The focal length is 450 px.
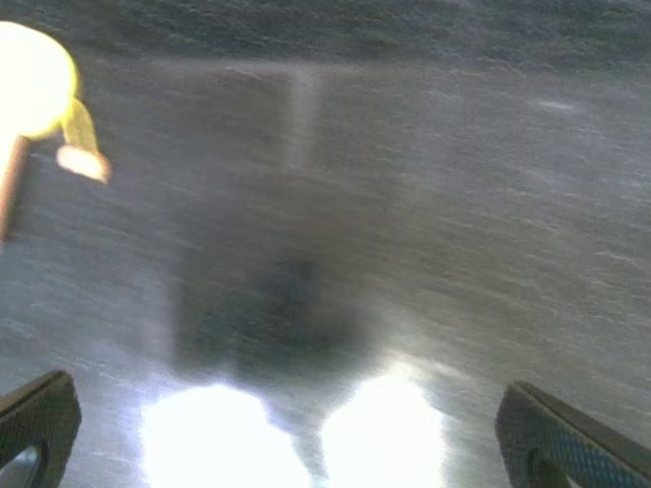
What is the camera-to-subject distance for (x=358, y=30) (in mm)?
218

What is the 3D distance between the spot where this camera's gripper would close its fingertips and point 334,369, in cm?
10.0

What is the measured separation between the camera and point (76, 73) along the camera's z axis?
0.200m

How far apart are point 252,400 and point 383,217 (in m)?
0.100

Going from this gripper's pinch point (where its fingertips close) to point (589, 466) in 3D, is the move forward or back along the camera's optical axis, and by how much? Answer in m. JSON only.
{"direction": "back", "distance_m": 0.026}

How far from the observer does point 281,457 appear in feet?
0.616

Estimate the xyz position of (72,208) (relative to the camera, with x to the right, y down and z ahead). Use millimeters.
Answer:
(-115, -16, 192)

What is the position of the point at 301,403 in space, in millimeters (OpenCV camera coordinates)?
(-11, 69, 192)

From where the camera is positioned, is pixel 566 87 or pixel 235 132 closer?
pixel 235 132

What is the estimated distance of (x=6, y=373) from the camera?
0.589 feet

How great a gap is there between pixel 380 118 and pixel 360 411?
13.4cm

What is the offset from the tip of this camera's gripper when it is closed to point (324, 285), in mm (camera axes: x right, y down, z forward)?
(8, -13, 101)

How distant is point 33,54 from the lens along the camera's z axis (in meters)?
0.190

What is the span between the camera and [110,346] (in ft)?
0.611

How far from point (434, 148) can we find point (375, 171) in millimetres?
31

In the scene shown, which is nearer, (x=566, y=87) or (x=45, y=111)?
(x=45, y=111)

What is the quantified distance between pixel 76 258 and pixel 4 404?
130 millimetres

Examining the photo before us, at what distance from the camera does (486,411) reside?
20.0 cm

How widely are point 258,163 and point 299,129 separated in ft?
0.083

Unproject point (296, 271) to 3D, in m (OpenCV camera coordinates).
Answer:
(-0.013, 0.013, 0.199)

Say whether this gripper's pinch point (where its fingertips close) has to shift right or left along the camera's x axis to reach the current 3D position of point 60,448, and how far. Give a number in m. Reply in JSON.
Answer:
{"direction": "left", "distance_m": 0.046}

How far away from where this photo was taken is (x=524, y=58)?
0.226 m

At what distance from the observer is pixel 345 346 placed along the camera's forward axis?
0.197m

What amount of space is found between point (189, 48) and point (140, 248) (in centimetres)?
9.9
